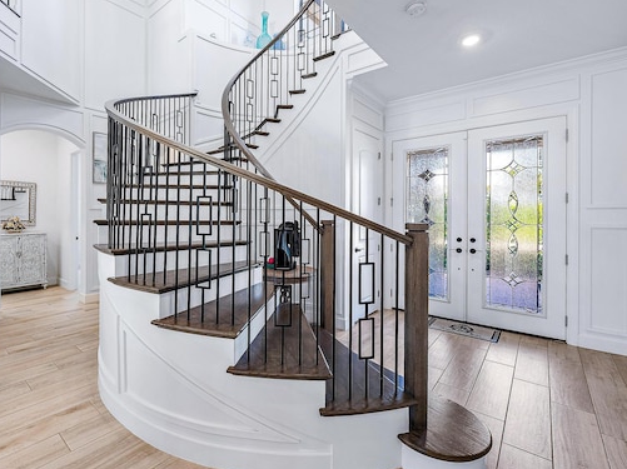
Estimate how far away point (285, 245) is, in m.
2.50
